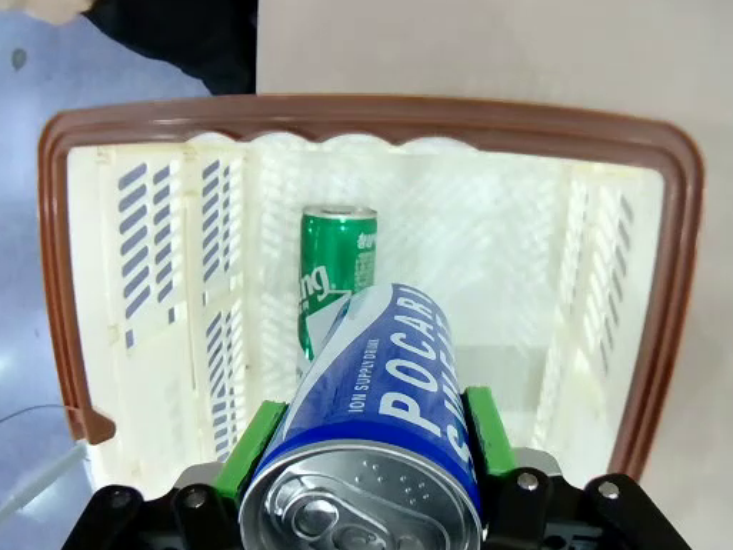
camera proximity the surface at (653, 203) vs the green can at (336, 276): the surface at (653, 203)
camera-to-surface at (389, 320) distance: 16.6cm
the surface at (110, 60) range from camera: 130.4cm
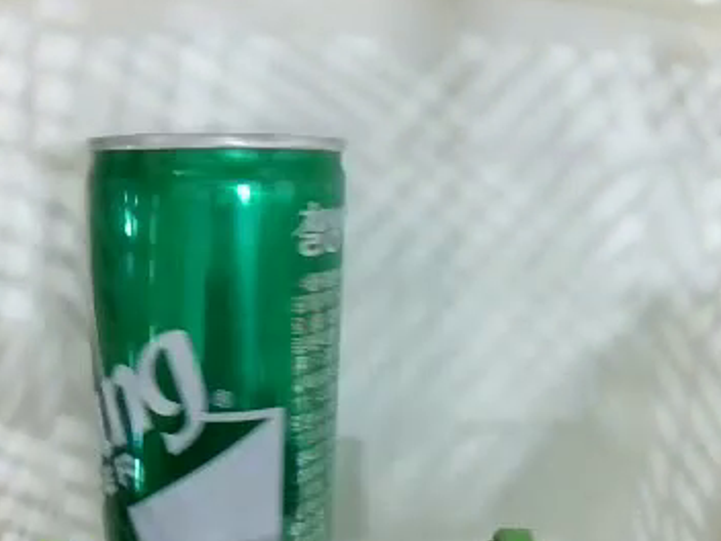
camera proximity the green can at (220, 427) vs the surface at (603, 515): the green can at (220, 427)
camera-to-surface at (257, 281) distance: 13.0cm
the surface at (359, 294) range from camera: 18.1cm
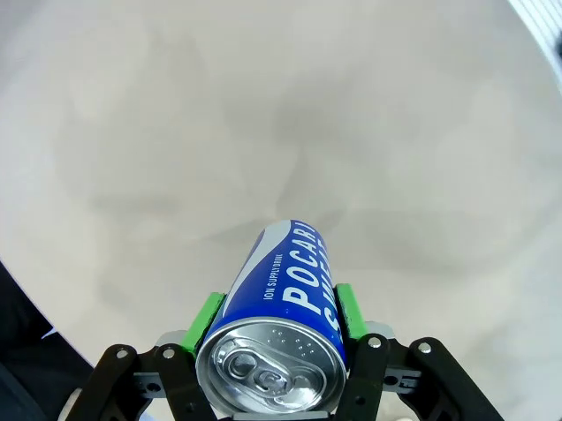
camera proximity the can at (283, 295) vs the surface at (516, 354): the can at (283, 295)
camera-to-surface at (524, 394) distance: 31.4cm
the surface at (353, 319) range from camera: 11.9cm
